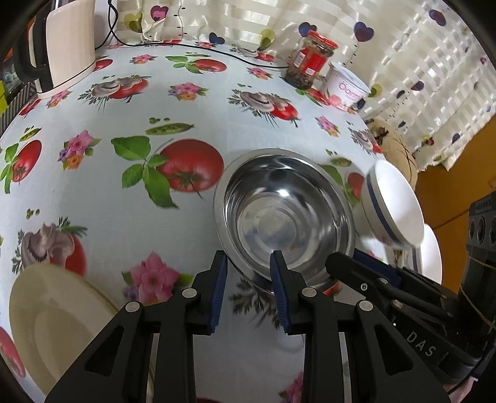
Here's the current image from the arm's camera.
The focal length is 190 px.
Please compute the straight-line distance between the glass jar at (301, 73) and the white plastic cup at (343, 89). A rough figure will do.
roughly 10 cm

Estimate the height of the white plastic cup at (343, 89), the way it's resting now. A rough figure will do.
It's 8 cm tall.

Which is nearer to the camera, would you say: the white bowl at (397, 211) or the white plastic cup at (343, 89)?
That would be the white bowl.

